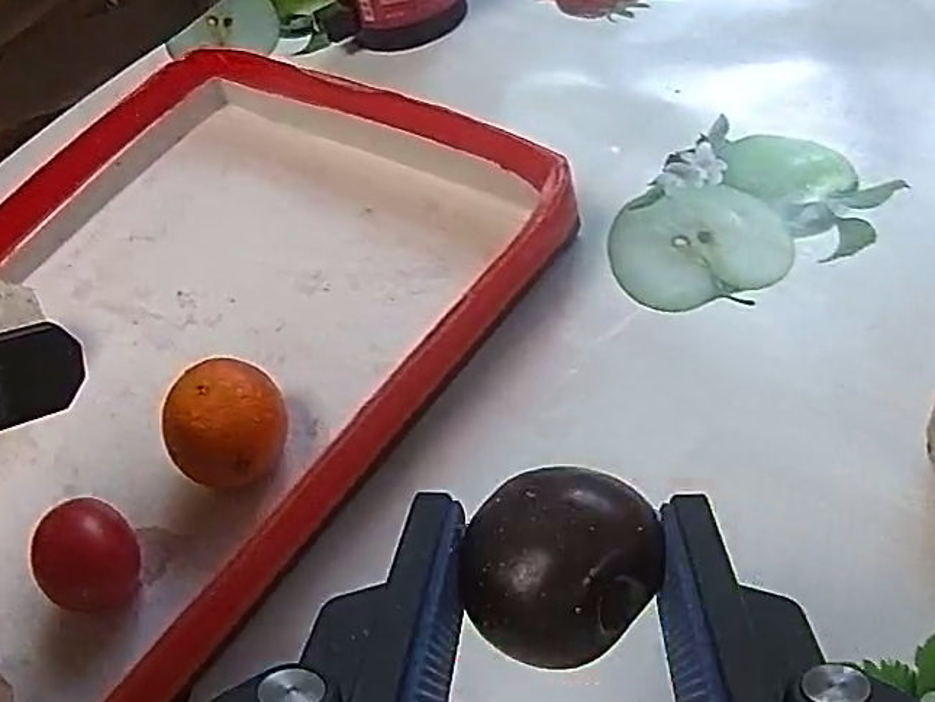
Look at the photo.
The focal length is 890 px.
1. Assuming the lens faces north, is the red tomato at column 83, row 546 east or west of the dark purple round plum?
west
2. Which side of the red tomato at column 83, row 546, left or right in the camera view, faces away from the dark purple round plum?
left
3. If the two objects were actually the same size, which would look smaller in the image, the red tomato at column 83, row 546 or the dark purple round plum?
the red tomato
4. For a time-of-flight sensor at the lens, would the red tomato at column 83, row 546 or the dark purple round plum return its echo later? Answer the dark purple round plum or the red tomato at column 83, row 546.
the red tomato
